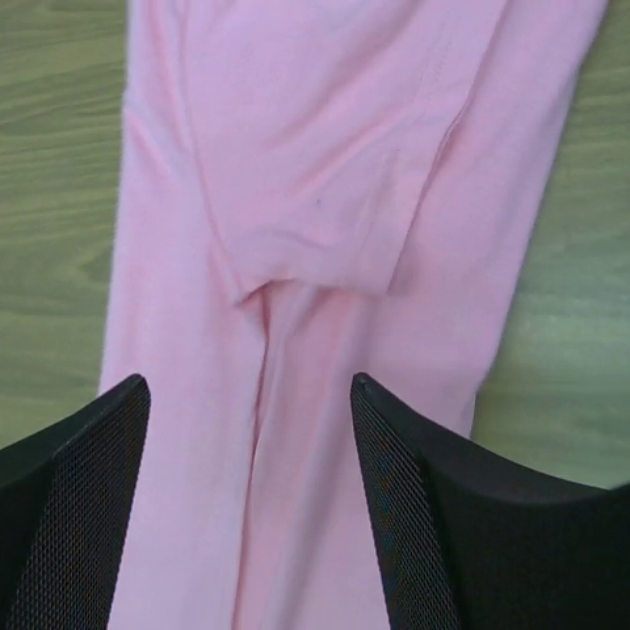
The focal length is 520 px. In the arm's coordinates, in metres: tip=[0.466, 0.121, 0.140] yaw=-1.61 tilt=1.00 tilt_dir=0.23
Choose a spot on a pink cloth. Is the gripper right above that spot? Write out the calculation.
Pink cloth: at (337, 160)
Going straight down, the gripper lands at: (345, 372)
Gap right in the image ≈ 0.000 m
Gap up in the image ≈ 0.107 m
Image right, in the arm's axes = (cos(yaw), sin(yaw)) = (cos(-1.61), sin(-1.61)) = (-0.039, -0.999)
Image up, in the arm's axes = (-sin(yaw), cos(yaw)) = (0.999, -0.039)
Move = gap right * image right + gap up * image up = 0.000 * (-0.039, -0.999) + 0.107 * (0.999, -0.039) = (0.107, -0.004) m
Goal = tip + move = (0.466, 0.121) + (0.107, -0.004) = (0.573, 0.117) m
Length of the move = sqrt(0.107^2 + (-0.004)^2) = 0.107 m
Lined up (within 0.02 m)? 0.107 >= 0.02, so no
